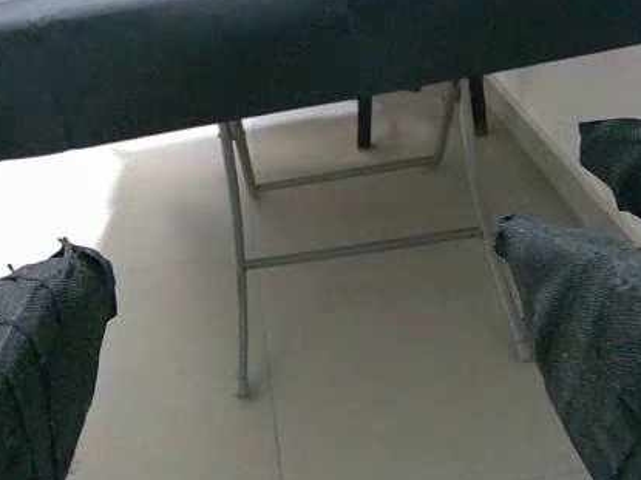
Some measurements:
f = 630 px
Can you tell if the spot at (340, 79) is more than 1 metre away from the camera?
No.
Estimate the distance from the camera to the spot at (323, 82).
0.469 metres.
Kindly provide the distance between the spot at (340, 79) and the spot at (584, 280).
0.403 metres.
Depth reading at the spot at (584, 280)?
0.085 metres.
0.85 metres — is the spot at (181, 102) closer than that to the camera?
Yes.
The spot at (323, 82) to the spot at (445, 13), how far?
0.100 metres.
